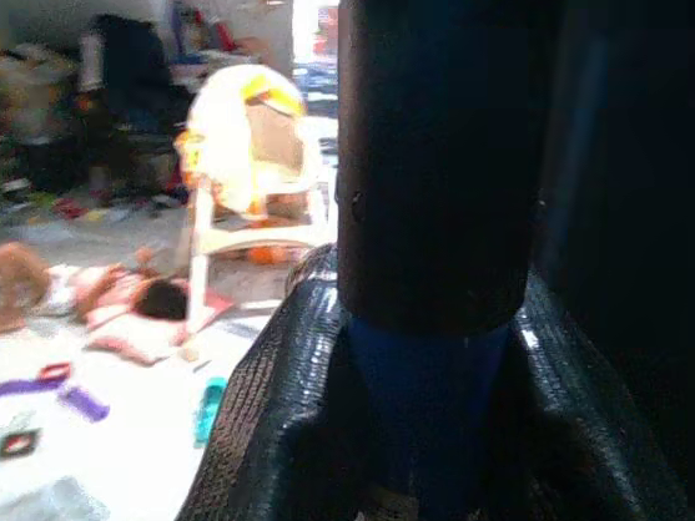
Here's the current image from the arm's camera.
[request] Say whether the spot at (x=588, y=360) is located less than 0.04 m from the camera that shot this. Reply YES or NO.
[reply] NO
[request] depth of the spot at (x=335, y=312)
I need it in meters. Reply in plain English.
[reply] The camera is separated from the spot at (x=335, y=312) by 0.067 m.
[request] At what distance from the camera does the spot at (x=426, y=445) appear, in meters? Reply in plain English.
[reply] Looking through the camera, the spot at (x=426, y=445) is about 0.064 m away.
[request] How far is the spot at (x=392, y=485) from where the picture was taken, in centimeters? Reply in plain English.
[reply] The distance from the camera to the spot at (x=392, y=485) is 6.8 cm.
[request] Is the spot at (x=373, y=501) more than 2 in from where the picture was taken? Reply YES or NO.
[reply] YES
